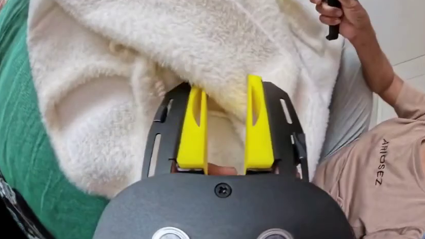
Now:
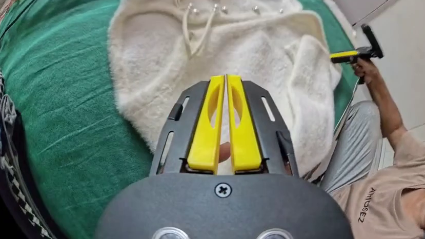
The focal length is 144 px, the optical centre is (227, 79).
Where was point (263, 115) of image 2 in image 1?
moved
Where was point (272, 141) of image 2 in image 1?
on the gripper
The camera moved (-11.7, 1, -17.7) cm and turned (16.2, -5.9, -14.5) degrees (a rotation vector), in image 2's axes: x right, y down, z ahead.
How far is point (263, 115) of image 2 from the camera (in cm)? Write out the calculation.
Match in image 1: it moved, so can't triangulate
Depth by eye: about 8.6 cm
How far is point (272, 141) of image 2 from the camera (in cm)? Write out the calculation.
Match in image 1: it moves with the camera, so can't triangulate
Depth by eye: about 7.1 cm
